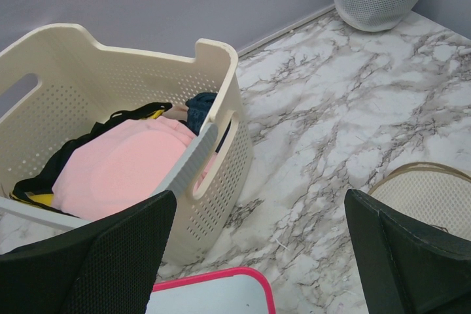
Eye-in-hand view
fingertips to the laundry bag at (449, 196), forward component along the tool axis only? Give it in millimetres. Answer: 140
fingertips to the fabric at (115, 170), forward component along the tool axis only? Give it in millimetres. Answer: 131
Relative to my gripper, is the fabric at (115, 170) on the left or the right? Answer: left
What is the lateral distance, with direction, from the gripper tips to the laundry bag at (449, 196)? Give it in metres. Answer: right by 0.266
